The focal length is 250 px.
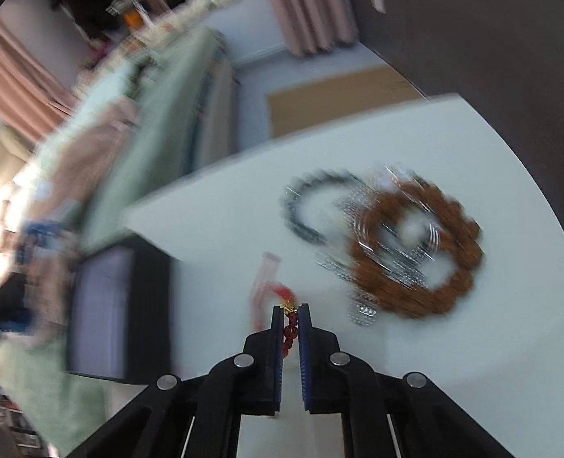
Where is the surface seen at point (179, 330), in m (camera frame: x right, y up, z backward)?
(-0.087, -0.083, -0.184)

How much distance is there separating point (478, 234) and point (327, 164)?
138 millimetres

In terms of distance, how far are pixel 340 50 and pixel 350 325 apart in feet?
5.52

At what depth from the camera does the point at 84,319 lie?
181mm

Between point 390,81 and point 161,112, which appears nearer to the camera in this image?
point 161,112

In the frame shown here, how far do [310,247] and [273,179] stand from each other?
3.17 inches

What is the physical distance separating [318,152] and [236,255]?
0.393 feet

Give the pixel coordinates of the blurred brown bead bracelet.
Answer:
[452,229]

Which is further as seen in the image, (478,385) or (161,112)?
(161,112)

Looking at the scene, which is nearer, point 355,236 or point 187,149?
point 355,236

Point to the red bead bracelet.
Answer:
(289, 326)

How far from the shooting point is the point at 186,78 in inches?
25.05

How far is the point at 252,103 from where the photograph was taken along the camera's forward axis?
120.2 centimetres

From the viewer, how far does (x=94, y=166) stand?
40.2 cm

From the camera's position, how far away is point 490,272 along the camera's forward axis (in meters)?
0.12

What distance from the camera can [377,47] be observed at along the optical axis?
41.27 inches

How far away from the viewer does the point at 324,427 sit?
0.382ft

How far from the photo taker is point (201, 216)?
237 millimetres

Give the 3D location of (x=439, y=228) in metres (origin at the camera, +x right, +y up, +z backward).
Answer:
(0.104, 0.002, -0.142)
